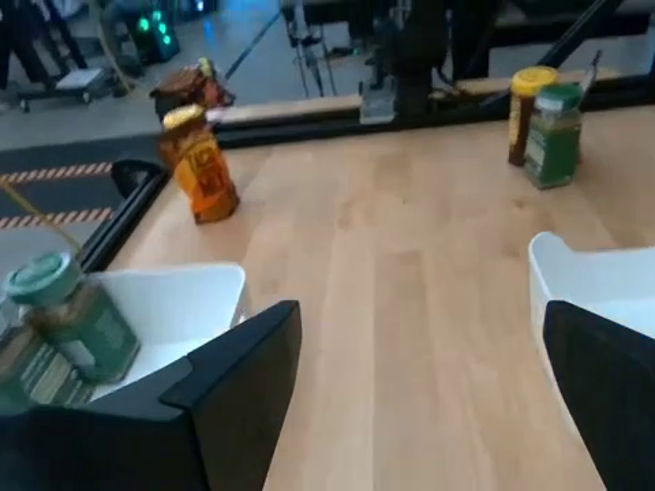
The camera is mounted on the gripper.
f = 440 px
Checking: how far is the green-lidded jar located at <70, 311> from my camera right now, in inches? 12.2 inches
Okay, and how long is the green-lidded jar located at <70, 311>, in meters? 0.107 meters
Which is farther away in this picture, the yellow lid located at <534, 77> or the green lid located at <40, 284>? The yellow lid
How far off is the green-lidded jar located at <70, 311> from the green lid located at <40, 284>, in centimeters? 2.7 centimeters
